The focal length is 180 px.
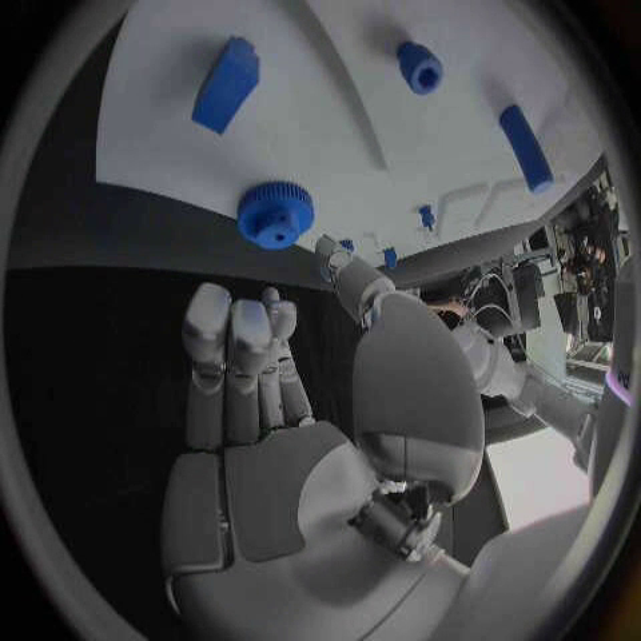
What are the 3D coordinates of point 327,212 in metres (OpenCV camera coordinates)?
(0.011, -0.075, 0.150)

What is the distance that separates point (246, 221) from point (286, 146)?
49 millimetres

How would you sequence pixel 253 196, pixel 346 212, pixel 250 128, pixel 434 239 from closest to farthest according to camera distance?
pixel 250 128 < pixel 253 196 < pixel 346 212 < pixel 434 239

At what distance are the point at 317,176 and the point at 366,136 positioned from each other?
0.130 feet

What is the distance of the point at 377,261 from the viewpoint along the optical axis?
305 millimetres

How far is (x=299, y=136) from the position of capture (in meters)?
0.076

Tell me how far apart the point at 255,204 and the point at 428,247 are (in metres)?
0.295

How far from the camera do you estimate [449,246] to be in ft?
0.929

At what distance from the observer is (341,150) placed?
0.290 feet

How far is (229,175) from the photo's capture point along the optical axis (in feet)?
0.290

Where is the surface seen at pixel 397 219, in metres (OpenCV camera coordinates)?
(0.089, -0.087, 0.175)

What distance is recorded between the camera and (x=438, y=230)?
0.198 m

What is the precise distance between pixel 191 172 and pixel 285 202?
60 millimetres

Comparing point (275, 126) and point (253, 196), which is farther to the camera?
point (253, 196)

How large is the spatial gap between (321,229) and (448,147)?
0.418 feet

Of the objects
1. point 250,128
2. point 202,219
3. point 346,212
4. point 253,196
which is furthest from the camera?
point 346,212

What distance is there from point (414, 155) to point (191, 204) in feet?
0.498

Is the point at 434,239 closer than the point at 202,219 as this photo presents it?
No

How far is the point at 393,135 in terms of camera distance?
0.222ft

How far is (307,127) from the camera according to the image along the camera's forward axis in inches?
2.83

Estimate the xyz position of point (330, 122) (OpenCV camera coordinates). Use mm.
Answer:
(8, -80, 70)

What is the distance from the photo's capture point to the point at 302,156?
9.0 centimetres

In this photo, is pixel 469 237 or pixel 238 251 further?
pixel 469 237
